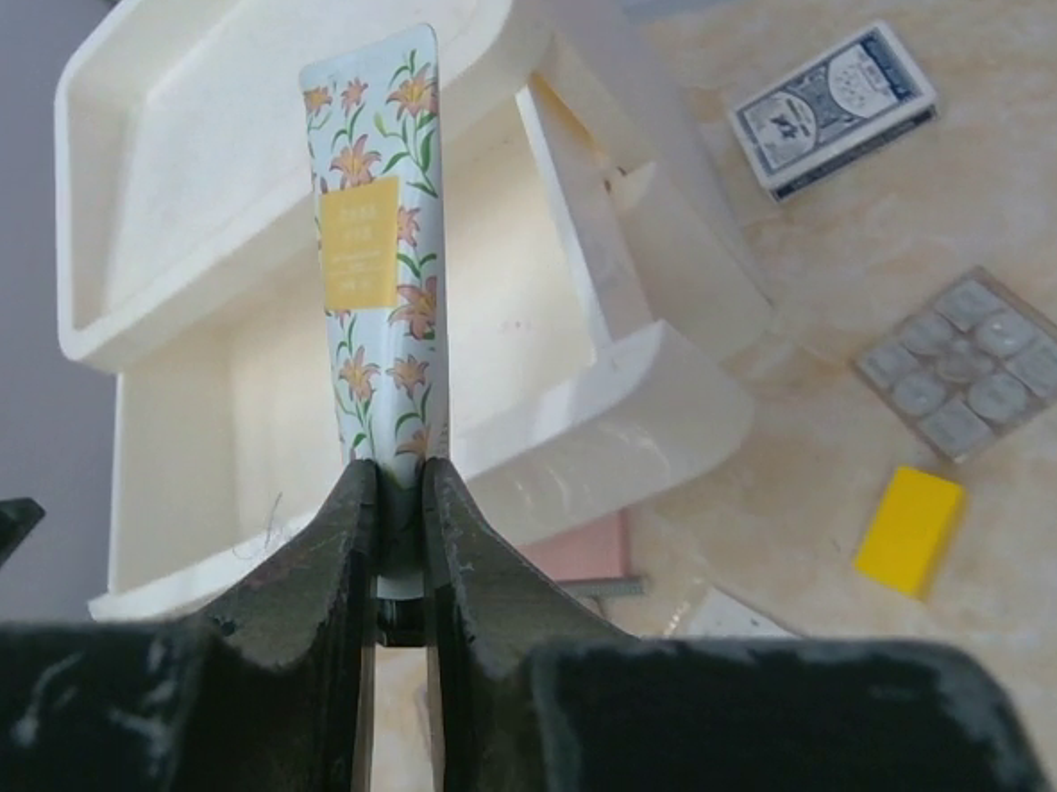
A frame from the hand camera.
Out of the blue-grey patterned card box located at [854, 99] and the yellow block located at [918, 515], which is the smaller object in actual size?
yellow block

Judging by the photo, is the white floral tube more to the left or more to the right than the yellow block located at [918, 515]?
left

Someone wants to drag the blue-grey patterned card box located at [854, 99] to the white floral tube. Do they drag it right or left in the picture?
left

To end up at the blue-grey patterned card box located at [854, 99], does the white floral tube have to move farther from the camera or closer to it?
farther

which direction in depth does the yellow block located at [918, 515] travel to get to the white floral tube: farther from the camera or closer to it?
closer

